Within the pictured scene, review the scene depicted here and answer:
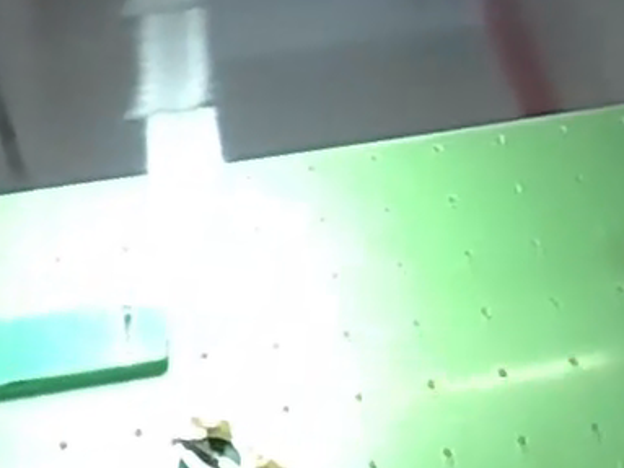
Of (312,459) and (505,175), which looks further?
(505,175)

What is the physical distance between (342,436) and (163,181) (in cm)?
25.7

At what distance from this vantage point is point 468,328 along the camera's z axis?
0.79m

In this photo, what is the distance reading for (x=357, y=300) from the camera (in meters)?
0.81

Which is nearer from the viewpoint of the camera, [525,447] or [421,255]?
[525,447]

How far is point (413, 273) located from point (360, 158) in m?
0.12

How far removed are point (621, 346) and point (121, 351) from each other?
34.4 cm

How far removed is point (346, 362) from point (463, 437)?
9.5 cm

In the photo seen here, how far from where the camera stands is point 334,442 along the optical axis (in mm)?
747

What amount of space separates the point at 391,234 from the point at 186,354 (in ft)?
0.57

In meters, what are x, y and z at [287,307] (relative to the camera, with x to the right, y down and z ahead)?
(-0.017, 0.052, 0.809)

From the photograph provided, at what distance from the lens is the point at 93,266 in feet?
2.71

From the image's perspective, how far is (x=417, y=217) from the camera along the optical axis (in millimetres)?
845

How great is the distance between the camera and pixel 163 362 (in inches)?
30.94

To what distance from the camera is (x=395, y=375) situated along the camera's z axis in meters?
0.77

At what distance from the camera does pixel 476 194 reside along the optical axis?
0.85 m

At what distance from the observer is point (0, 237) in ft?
2.77

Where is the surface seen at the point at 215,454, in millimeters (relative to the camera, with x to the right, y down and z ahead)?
(-49, 113, 586)

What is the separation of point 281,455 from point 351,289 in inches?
5.22

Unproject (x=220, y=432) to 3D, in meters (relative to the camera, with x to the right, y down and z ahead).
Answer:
(-0.047, 0.103, 0.590)

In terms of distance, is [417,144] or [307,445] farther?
[417,144]
